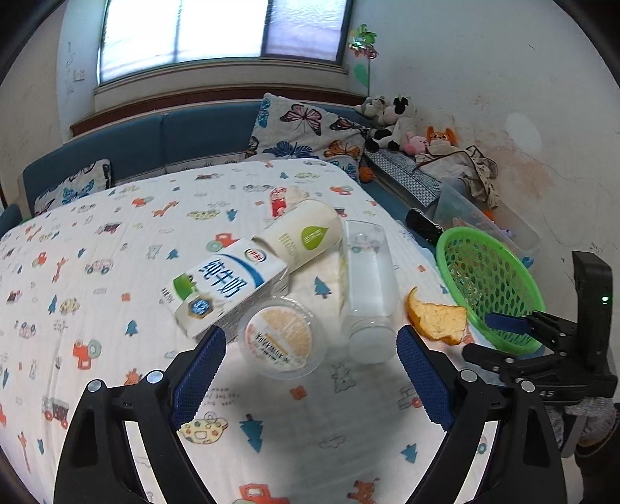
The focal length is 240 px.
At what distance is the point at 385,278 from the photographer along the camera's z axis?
0.742 ft

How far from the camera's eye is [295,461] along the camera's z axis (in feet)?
0.437

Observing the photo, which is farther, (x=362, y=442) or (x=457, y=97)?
(x=457, y=97)

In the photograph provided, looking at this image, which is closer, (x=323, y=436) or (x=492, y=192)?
(x=323, y=436)

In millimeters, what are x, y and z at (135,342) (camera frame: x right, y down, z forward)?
(-168, 76, 176)

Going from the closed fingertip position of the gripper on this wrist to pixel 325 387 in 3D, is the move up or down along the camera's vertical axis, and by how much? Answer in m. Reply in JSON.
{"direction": "down", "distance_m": 0.069}

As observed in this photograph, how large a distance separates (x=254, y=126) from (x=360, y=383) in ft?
3.824

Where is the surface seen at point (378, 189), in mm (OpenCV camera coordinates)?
(362, -389, 1163)

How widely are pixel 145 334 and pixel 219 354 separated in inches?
5.97

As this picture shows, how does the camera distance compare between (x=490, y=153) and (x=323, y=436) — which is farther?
(x=490, y=153)

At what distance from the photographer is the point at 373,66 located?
3.870ft

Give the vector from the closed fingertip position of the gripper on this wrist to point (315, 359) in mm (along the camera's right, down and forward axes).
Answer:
(5, 36, 37)

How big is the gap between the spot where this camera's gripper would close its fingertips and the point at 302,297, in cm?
11.4

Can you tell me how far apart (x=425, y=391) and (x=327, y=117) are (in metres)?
1.247

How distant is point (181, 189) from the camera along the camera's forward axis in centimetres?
37.7

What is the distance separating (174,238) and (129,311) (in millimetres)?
121

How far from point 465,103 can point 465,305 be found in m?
1.099

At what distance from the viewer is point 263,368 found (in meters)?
0.152

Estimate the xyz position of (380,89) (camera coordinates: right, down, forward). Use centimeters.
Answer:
(46.8, -113.8, 120.5)

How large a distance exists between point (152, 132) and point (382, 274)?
1.222 m

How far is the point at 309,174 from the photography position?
46.6cm

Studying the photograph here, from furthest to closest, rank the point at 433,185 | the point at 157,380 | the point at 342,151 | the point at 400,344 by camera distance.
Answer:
the point at 342,151, the point at 433,185, the point at 400,344, the point at 157,380

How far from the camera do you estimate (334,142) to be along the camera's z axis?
107.9cm

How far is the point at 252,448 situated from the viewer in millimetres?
136

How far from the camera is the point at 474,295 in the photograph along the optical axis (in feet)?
1.480

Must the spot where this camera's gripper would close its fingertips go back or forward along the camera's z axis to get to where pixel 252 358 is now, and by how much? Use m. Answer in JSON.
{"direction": "forward", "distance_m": 0.023}

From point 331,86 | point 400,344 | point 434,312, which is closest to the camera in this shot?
point 400,344
